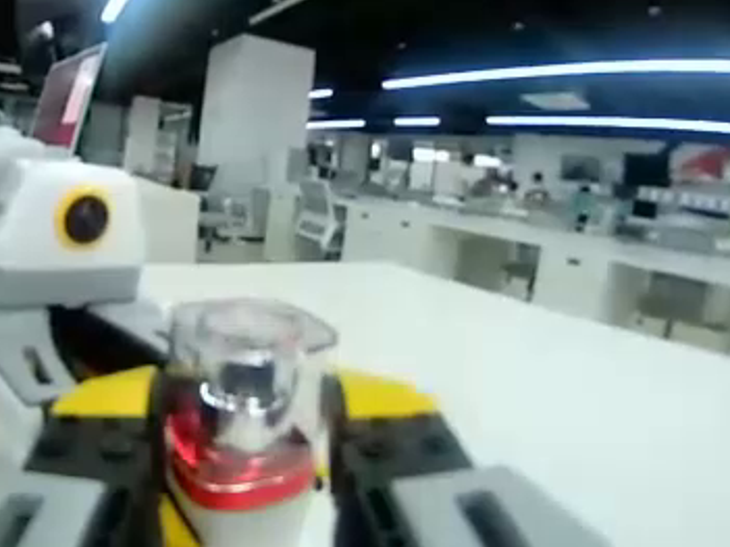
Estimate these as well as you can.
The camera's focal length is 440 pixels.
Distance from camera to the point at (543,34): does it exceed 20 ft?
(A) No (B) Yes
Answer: A
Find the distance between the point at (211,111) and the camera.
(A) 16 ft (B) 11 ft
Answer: A
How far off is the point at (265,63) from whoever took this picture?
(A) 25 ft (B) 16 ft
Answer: B
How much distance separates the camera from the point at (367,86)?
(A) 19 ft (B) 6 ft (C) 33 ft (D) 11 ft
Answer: A
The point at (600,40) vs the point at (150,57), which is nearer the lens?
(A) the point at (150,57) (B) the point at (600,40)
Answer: B
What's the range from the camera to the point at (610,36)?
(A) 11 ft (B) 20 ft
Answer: A
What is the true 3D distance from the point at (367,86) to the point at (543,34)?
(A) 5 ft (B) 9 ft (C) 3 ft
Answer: B
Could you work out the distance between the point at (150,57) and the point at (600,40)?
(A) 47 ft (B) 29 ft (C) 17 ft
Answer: C
